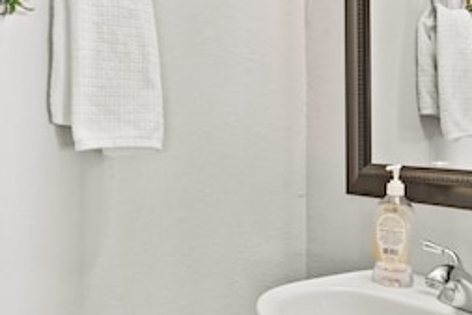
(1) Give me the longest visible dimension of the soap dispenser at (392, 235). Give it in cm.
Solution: 20cm.
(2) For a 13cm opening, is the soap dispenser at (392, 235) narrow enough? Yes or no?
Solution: Yes.
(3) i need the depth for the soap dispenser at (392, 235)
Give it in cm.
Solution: 121cm.
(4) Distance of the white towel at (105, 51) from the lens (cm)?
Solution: 123cm.
